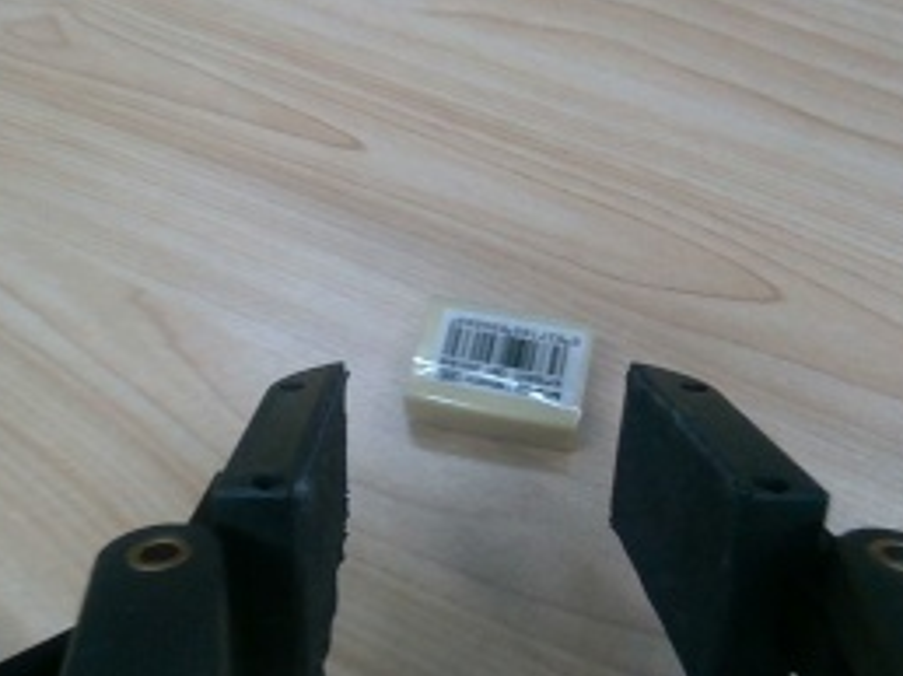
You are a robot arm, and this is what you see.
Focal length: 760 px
how long the eraser at <498, 383> is in inches?
1.2 inches.
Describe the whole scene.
A small cream-coloured block in clear wrapping, with a white barcode label on top, sits on a light wood-grain surface. Two dark gripper fingers reach in from the bottom of the picture, one on the left and one on the right, with the block lying just beyond the gap between them. Nothing else is resting on the surface in view.
How wide must the gripper open to fit around the eraser at <498, 383> in inches?
0.9 inches.
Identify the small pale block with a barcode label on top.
Most likely a wrapped eraser
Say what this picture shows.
A dark two-fingered gripper is open in front of a small, pale, barcode-labelled block on a light wood-grain surface.
